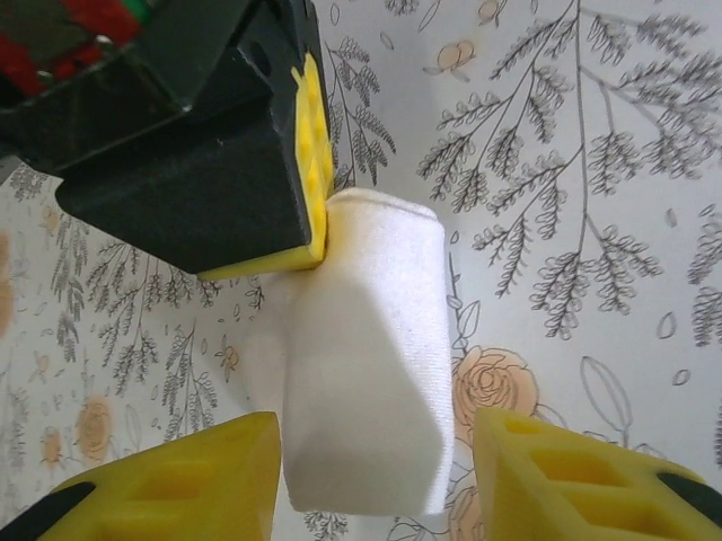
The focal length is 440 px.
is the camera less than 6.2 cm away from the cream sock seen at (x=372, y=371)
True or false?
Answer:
False
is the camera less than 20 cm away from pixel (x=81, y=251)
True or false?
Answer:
False
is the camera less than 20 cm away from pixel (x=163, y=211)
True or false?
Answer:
True
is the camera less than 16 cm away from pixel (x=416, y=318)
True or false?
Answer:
True
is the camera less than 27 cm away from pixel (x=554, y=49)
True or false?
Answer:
True
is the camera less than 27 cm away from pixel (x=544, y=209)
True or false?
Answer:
True
